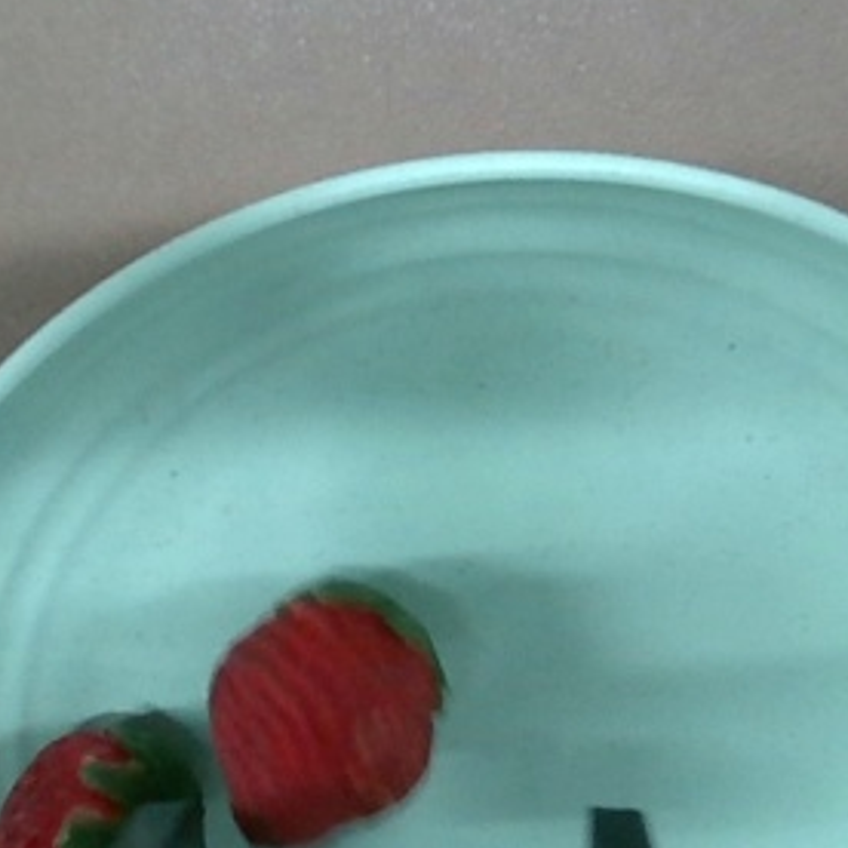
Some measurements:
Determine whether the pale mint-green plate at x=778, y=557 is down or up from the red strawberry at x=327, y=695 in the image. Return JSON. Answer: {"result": "up"}
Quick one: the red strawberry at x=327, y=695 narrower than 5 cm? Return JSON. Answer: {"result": true}
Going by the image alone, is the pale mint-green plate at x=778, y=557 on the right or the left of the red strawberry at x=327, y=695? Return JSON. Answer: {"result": "right"}
